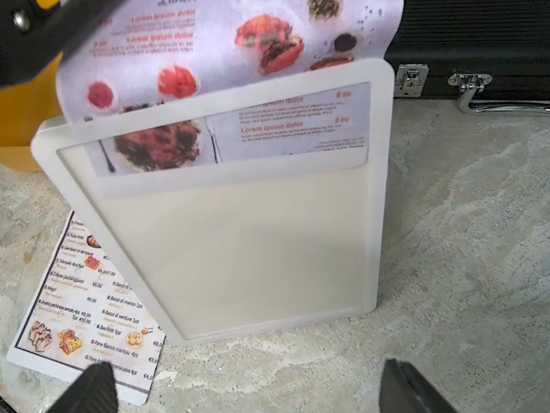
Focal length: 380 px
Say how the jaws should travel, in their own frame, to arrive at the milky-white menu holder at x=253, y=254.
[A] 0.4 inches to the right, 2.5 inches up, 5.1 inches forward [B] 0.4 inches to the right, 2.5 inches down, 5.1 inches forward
[B]
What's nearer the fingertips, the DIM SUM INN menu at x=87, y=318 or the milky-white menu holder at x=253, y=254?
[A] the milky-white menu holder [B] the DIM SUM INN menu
[A]
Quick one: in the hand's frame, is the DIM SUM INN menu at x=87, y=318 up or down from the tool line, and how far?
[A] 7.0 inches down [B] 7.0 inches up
[A]
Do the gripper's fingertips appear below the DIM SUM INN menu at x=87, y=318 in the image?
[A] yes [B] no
[A]
